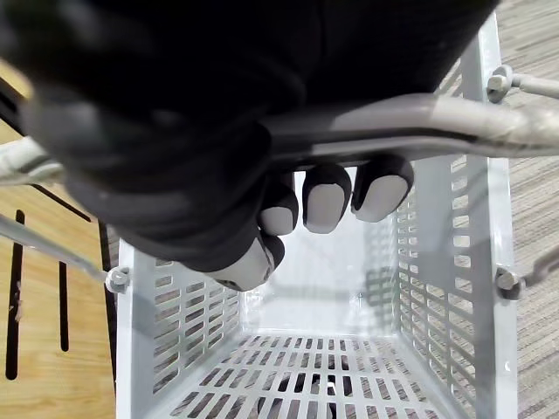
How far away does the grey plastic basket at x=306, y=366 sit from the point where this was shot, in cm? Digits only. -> 28.5
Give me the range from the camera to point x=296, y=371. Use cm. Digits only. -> 27.3
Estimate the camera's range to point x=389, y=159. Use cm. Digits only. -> 7.9
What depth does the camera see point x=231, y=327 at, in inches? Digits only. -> 13.7
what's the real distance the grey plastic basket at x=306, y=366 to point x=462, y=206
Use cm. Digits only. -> 21.9
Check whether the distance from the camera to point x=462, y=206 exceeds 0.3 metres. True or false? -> False
